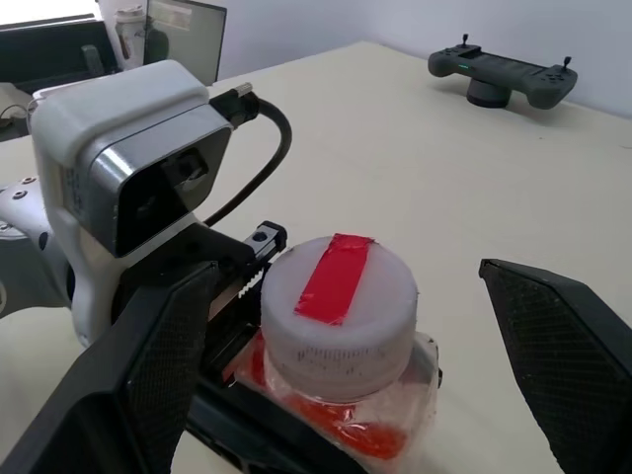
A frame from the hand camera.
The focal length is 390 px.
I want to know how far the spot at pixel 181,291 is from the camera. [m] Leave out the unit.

0.08

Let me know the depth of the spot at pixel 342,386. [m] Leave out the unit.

0.09

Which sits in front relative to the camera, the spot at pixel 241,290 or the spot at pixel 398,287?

spot at pixel 398,287

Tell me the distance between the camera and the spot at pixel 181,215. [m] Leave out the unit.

0.13

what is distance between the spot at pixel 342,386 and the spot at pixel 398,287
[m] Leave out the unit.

0.03

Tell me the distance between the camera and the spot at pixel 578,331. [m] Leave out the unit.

0.07

